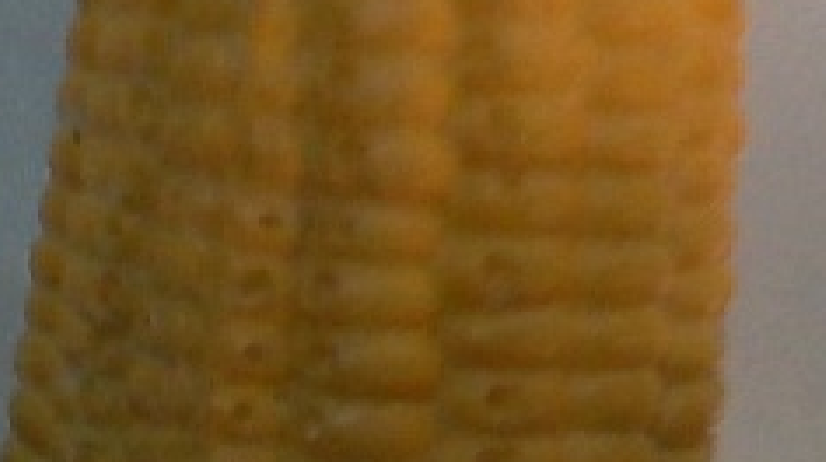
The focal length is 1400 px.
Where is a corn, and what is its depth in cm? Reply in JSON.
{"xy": [386, 183], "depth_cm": 7.6}
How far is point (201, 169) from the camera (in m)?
0.080
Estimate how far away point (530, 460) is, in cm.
7.8
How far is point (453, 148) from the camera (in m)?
0.076
